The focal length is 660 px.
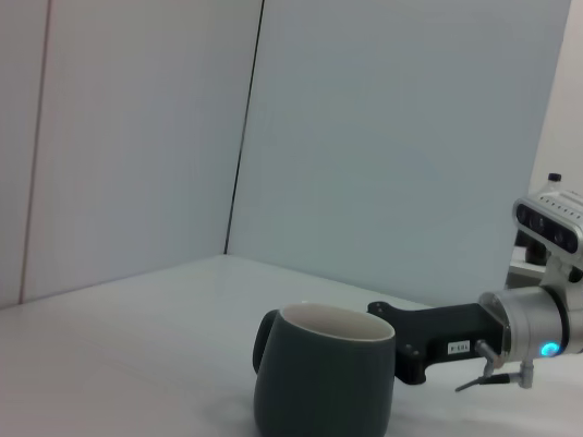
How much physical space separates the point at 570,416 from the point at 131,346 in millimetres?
385

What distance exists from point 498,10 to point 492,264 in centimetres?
31.4

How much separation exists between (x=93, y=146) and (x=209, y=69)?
22.4 cm

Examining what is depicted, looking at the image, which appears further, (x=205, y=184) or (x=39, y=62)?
(x=205, y=184)

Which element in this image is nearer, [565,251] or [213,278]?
[565,251]

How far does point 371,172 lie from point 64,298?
43.5 cm

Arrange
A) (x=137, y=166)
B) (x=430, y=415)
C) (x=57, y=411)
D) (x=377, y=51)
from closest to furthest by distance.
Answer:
1. (x=57, y=411)
2. (x=430, y=415)
3. (x=137, y=166)
4. (x=377, y=51)

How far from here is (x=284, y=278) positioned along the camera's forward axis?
3.002 feet

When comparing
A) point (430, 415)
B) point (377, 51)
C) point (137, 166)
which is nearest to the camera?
point (430, 415)

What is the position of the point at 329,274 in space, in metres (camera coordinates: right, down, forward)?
(0.054, 0.079, 0.942)

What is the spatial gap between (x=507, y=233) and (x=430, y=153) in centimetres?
14.1

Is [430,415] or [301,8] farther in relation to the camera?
[301,8]

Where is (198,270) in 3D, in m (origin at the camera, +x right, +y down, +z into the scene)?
(-0.124, 0.070, 0.884)

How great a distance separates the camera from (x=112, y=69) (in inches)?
26.78

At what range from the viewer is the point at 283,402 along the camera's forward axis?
0.435m

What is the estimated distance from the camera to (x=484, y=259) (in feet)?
2.820

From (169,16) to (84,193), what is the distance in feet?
0.728

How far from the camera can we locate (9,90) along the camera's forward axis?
569 mm

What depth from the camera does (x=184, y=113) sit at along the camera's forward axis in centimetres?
81.6

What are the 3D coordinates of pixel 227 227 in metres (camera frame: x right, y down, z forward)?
(-0.096, 0.013, 0.987)

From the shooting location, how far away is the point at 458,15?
848mm

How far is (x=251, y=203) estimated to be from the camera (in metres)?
0.982

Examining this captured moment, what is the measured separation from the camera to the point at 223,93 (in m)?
0.888
